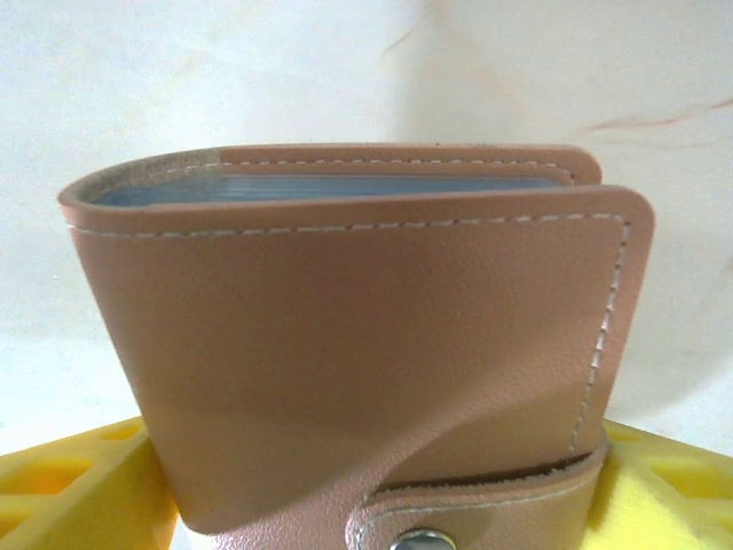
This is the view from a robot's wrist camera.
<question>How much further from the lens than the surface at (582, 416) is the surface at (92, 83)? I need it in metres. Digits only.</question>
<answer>0.021</answer>
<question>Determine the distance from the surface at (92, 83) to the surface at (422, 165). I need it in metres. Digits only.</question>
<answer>0.067</answer>
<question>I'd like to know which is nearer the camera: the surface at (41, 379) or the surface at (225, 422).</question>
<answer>surface at (225, 422)</answer>
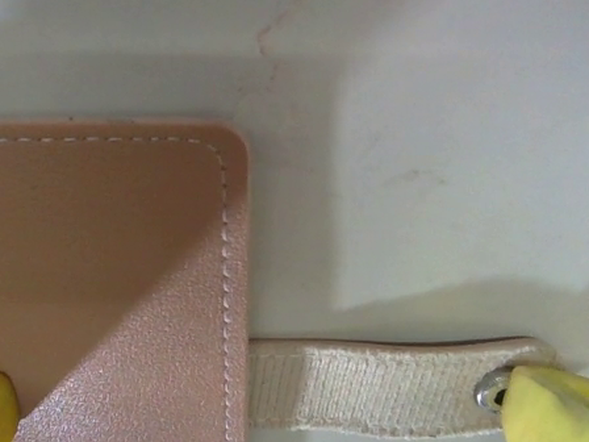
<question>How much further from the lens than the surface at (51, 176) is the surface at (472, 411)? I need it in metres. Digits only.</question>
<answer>0.032</answer>
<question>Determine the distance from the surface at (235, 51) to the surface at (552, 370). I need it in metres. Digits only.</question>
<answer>0.075</answer>
